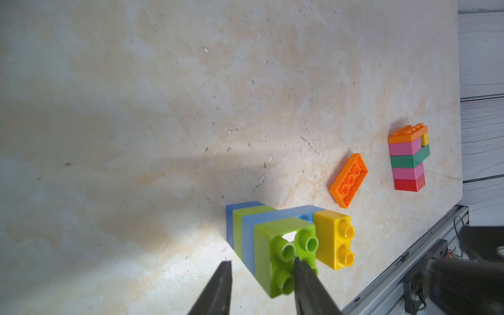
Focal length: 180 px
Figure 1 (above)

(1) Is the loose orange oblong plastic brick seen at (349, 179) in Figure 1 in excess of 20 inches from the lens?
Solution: no
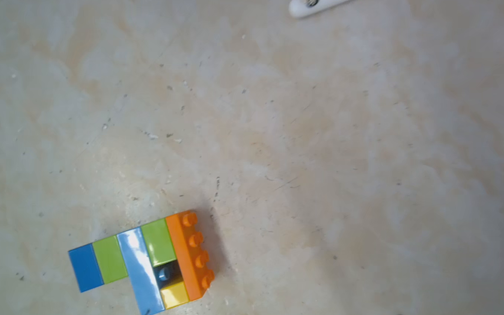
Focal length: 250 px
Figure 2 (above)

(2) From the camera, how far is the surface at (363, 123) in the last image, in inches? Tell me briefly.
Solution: 8.6 inches or so.
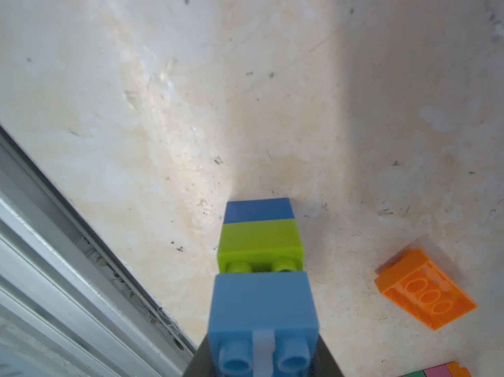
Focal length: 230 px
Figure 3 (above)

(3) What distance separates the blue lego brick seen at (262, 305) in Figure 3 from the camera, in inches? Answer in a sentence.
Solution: I'd say 2.7 inches.
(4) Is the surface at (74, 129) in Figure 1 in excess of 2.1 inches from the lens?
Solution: yes
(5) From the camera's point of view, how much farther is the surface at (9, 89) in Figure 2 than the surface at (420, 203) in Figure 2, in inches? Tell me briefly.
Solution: Looks like 1.6 inches.
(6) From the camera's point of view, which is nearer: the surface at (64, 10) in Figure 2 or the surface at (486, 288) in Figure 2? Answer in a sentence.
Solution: The surface at (486, 288) in Figure 2 is in front.
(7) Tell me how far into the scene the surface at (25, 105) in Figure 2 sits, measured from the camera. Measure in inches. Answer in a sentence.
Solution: The surface at (25, 105) in Figure 2 sits about 9.6 inches away.
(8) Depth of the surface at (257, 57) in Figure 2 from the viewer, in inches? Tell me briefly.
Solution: 9.1 inches.
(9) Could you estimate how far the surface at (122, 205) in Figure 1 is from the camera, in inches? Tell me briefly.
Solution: 4.6 inches or so.
